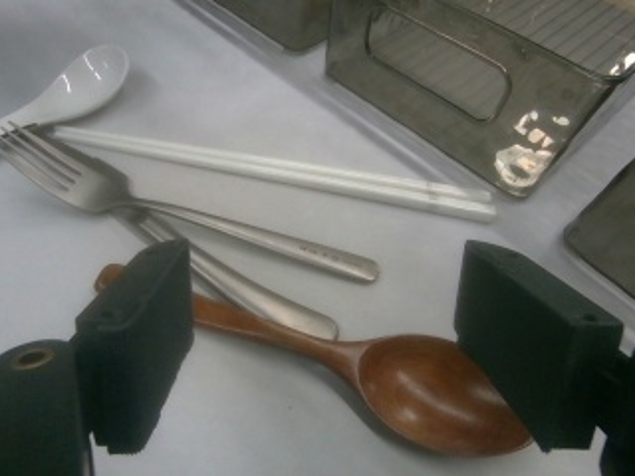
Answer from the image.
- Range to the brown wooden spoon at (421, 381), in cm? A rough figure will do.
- It's roughly 16 centimetres from the lens.
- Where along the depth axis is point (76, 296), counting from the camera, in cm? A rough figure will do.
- Its depth is about 19 centimetres.
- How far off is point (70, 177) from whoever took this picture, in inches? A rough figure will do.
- 8 inches or so.
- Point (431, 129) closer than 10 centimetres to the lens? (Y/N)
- N.
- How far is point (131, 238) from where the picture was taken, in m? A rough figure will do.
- Its depth is about 0.20 metres.
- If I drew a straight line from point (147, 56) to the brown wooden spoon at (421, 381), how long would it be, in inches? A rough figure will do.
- I'd say 11 inches.
